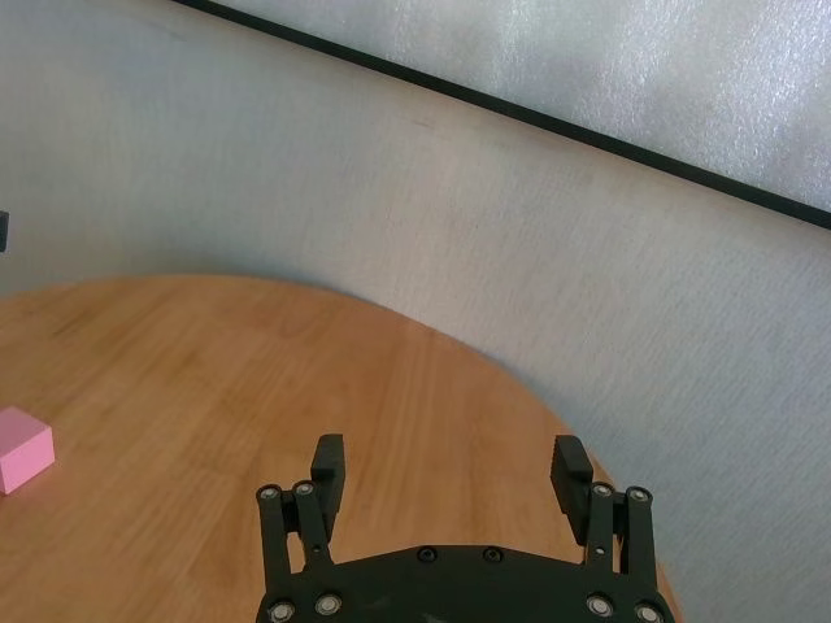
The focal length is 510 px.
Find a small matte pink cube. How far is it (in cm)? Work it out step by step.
Position in the image: (27, 451)
Endpoints: (27, 413), (27, 480)
Span in the image = 480 − 413 = 67 px
True span ≈ 3.9 cm
Depth = focal length × true span ÷ span in the image = 510 × 3.9 ÷ 67 = 29.7 cm
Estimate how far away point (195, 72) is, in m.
0.563
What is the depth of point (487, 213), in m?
0.506
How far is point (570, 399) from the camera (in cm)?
55.1
